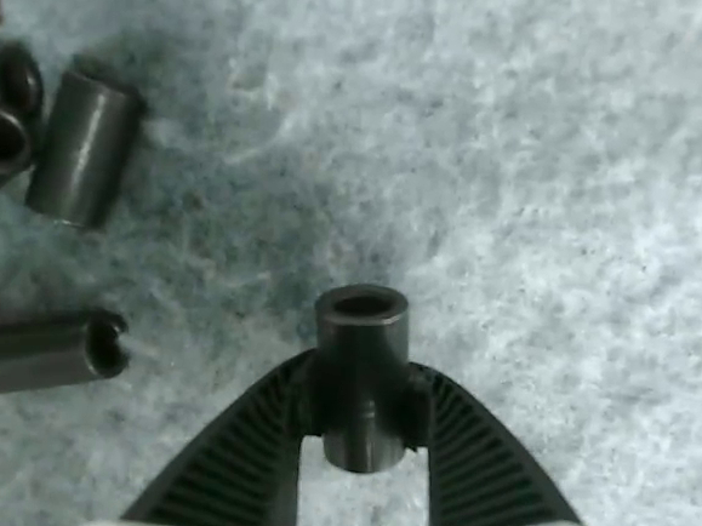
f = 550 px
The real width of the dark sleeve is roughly 2 cm.
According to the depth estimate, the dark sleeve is 10 cm from the camera.
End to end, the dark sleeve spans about 4 cm.
